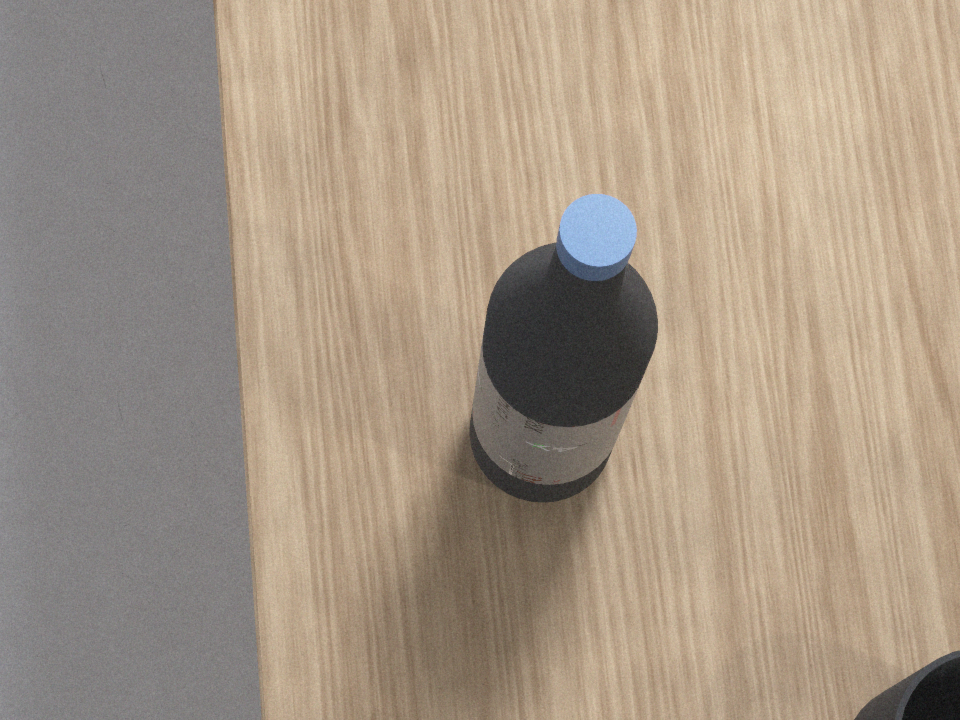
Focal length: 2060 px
### nearer the camera? the bottle near 562,356 or the point at 173,390
A. the point at 173,390 B. the bottle near 562,356
B

### Distance of the point at 612,346 from the lens?
A. 874 millimetres B. 1771 millimetres
A

### Give me the depth of the point at 466,360.
A. 106 millimetres B. 503 millimetres C. 231 millimetres D. 1096 millimetres
D

### The point at 380,395 — depth?
A. 502 millimetres B. 2358 millimetres C. 1088 millimetres D. 5111 millimetres
C

### i need the depth for the point at 189,234
A. 715 millimetres B. 1212 millimetres C. 2054 millimetres D. 3479 millimetres
C

### Compute the depth of the point at 548,287 in camera coordinates.
A. 851 millimetres B. 510 millimetres C. 1418 millimetres
A

